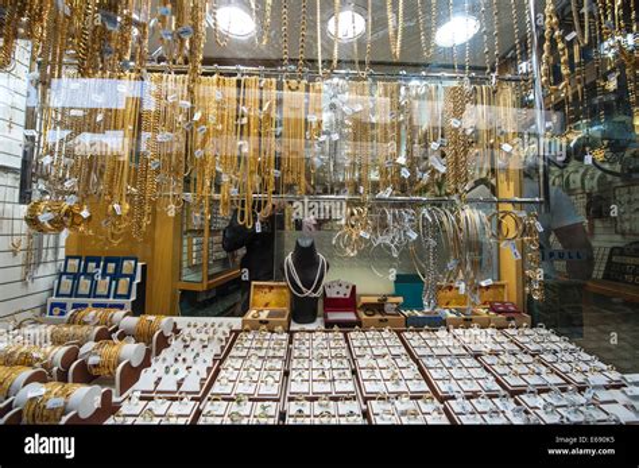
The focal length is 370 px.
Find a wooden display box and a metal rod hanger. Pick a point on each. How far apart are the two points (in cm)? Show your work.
Wooden display box: at (461, 301), depth ≈ 125.1 cm
Metal rod hanger: at (333, 73), depth ≈ 112.7 cm
Offset in the image plane ≈ 84.5 cm
Depth offset = 125.1 - 112.7 = 12.4 cm
Total distance = √(offset in the image plane² + depth offset²) = √(84.5² + 12.4²) = 85.4 cm
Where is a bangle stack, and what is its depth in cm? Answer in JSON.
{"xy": [49, 403], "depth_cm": 71.1}
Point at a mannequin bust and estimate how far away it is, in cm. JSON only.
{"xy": [305, 279], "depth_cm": 126.2}
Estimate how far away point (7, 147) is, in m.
0.86
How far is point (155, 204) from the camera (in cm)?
111.8
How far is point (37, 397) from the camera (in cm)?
71.8
